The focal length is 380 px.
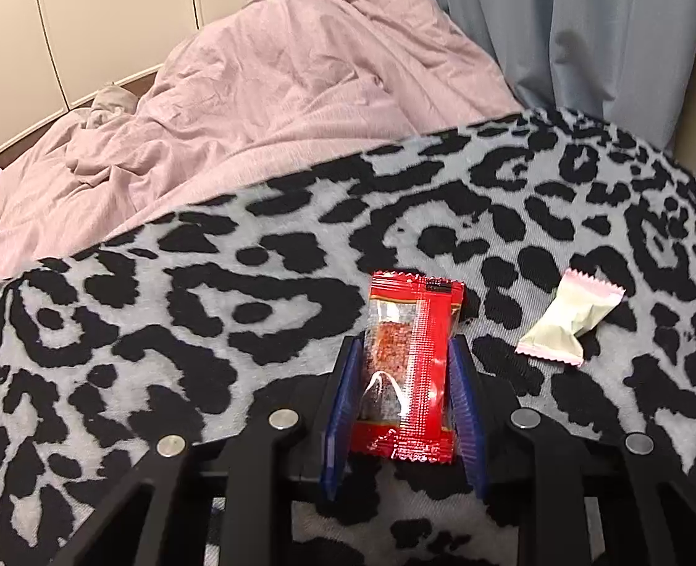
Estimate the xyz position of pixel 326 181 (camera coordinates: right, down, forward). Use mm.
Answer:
(-13, -58, 215)

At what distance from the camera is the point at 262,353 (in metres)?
0.15

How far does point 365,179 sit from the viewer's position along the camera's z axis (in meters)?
0.22

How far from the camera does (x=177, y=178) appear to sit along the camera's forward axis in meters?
0.47

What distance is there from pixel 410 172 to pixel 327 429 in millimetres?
177

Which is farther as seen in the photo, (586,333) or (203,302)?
(203,302)

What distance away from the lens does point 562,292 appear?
0.15 metres

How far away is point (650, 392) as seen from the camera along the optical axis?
0.406 ft

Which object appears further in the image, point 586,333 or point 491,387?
point 586,333

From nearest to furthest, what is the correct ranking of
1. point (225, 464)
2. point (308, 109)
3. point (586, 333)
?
point (225, 464), point (586, 333), point (308, 109)

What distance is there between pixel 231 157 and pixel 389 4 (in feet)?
2.02

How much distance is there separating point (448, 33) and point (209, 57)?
497 millimetres

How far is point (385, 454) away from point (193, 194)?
14.30 inches

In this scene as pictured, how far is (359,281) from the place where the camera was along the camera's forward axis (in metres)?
0.17

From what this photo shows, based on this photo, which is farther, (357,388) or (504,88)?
(504,88)

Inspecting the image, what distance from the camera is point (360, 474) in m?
0.12

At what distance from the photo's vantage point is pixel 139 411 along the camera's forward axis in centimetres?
13.8

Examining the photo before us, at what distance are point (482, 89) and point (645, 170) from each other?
45.0cm

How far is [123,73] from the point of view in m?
0.83

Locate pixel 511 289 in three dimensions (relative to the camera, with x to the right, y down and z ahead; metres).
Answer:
(0.075, 0.004, 0.165)

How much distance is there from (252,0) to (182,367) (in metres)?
1.04

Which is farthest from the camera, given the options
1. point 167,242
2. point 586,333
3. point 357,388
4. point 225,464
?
point 167,242

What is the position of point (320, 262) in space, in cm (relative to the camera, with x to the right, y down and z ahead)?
(-1.3, -1.0, 18.1)
